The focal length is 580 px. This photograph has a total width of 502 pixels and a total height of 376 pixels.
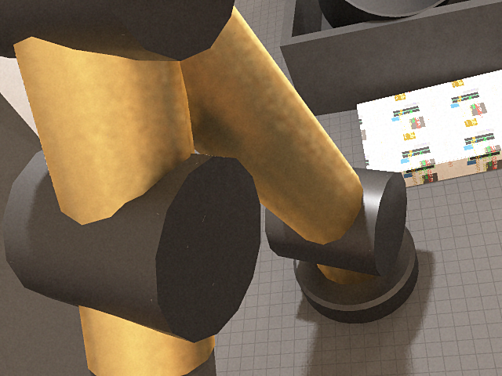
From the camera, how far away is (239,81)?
29.3 centimetres

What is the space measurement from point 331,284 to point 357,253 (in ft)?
0.297

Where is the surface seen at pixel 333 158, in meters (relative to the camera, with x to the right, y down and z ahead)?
(0.059, -0.021, 0.413)

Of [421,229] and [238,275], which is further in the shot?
[421,229]

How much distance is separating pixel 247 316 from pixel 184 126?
0.380m

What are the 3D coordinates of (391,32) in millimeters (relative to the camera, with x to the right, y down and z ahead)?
(159, -175, 652)

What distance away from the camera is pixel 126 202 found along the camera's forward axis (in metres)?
0.261

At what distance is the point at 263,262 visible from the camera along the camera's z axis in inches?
25.47

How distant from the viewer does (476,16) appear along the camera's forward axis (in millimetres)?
624

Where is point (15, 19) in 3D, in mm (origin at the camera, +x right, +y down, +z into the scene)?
(-87, -63, 215)

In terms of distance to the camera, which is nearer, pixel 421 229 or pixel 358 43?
pixel 421 229

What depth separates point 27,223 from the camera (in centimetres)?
28.7

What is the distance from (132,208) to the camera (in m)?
0.258

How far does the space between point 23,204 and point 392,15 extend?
0.484 m

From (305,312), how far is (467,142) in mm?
251

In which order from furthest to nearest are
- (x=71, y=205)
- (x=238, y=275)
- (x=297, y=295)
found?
(x=297, y=295) → (x=238, y=275) → (x=71, y=205)

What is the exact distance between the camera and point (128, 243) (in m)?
0.255

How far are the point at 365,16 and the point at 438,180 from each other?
0.663 feet

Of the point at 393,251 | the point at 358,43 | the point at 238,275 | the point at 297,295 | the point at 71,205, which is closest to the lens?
the point at 71,205

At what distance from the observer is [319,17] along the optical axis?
0.878 meters

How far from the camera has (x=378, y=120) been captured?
2.245 ft

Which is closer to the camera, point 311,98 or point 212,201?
point 212,201

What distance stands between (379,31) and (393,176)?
23.4 cm
